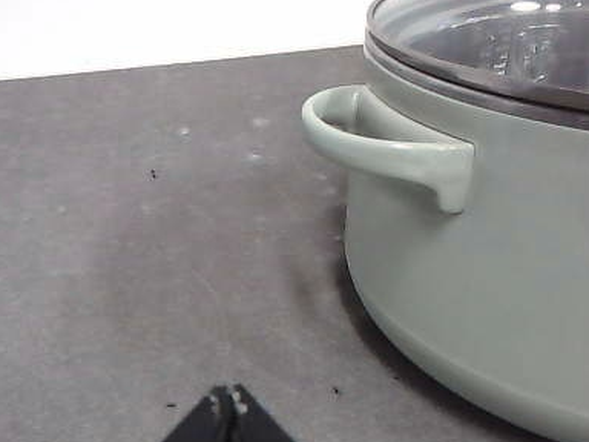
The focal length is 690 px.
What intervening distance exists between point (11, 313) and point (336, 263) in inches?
7.03

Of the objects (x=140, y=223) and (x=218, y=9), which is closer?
(x=140, y=223)

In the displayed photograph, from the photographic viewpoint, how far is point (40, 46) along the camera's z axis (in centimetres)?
71.8

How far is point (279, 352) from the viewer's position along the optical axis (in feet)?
1.07

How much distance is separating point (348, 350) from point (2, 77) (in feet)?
1.83

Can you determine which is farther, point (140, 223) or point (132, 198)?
point (132, 198)

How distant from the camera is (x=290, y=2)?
0.77 meters

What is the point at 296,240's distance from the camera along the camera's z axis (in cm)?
41.6

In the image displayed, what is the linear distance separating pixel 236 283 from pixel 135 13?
45.1cm

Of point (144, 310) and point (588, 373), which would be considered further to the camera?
point (144, 310)

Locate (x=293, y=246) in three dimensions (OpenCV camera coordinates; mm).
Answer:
(0, 15, 411)

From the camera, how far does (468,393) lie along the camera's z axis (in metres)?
0.27

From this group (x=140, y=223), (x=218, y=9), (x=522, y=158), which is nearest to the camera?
(x=522, y=158)

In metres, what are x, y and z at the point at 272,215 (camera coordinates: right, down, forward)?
(-0.014, -0.003, 0.444)

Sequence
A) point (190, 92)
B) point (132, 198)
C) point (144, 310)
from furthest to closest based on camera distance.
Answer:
point (190, 92)
point (132, 198)
point (144, 310)

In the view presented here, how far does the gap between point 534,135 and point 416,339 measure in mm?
99

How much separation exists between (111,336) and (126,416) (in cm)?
5.8

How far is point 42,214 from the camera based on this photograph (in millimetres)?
452

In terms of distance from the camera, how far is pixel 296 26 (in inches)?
30.74

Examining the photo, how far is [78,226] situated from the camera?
436 millimetres

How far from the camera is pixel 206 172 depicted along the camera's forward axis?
19.80 inches

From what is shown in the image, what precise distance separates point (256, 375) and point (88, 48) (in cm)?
53.0

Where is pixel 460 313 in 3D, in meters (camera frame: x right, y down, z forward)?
(0.059, 0.034, 0.255)
